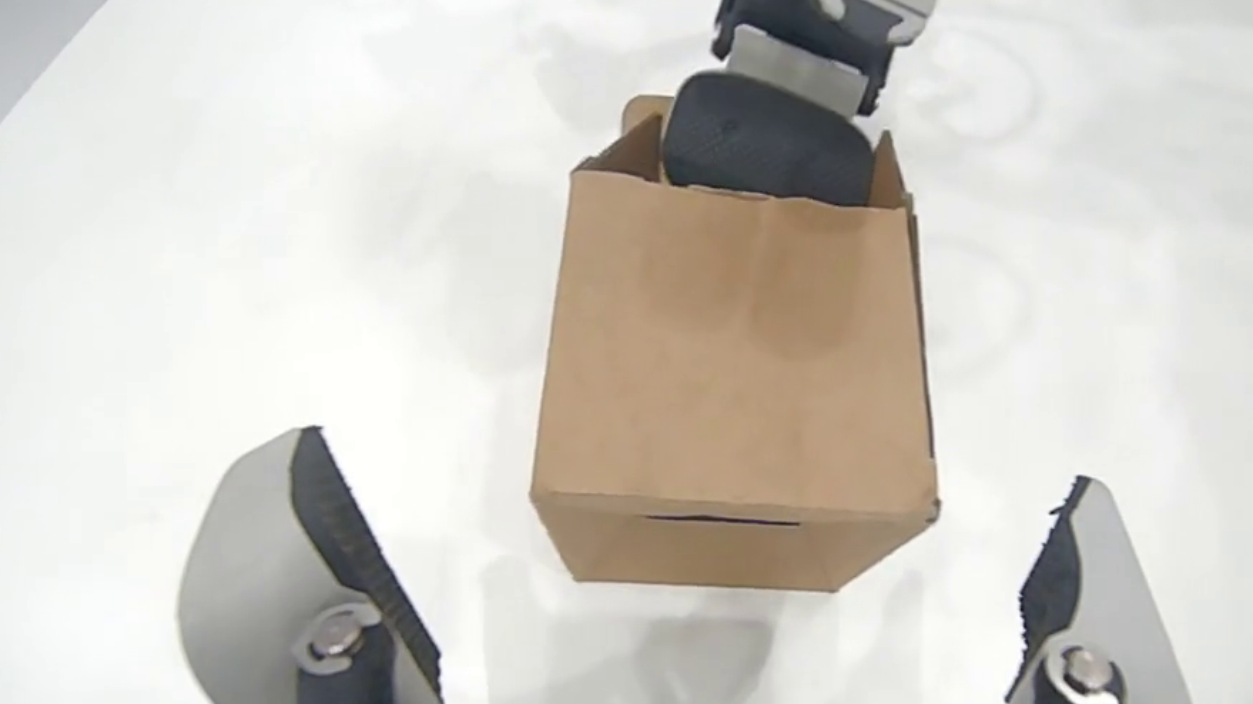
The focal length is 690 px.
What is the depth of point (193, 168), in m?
0.238
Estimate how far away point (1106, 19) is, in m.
0.334
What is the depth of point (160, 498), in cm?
19.4
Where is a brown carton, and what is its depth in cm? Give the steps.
Pixel: (737, 401)
Edge pixels: (551, 336), (922, 351)
Size in the image = sqrt((922 - 551)^2 + (351 - 336)^2) = 371 px
Actual size: about 7.8 cm
Depth = focal length * actual size / size in the image = 690 * 7.8 / 371 = 14.5 cm
